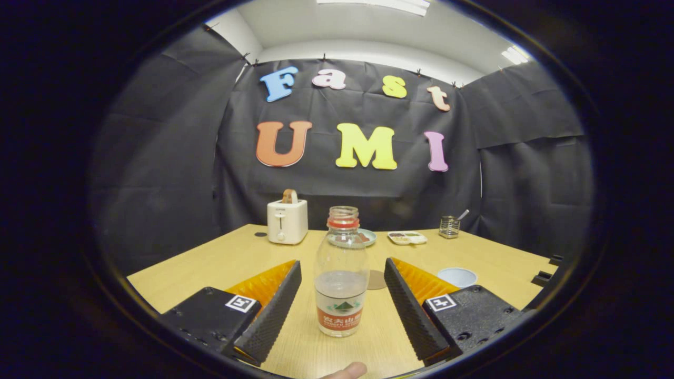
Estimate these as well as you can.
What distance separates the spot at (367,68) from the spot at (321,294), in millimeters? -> approximately 1448 millimetres
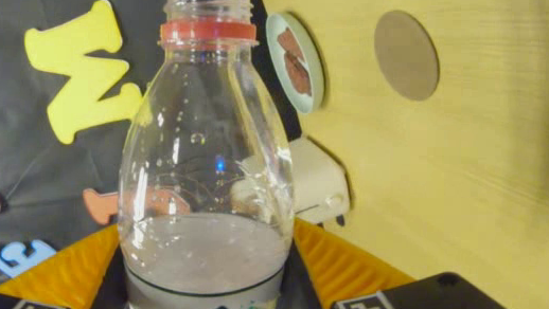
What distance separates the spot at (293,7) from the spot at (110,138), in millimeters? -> approximately 580 millimetres
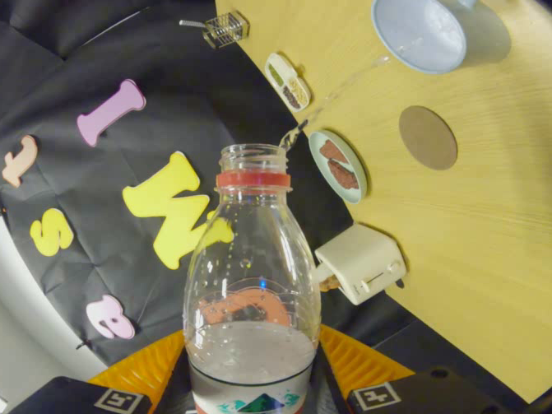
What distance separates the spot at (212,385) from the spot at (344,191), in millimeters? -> approximately 623 millimetres
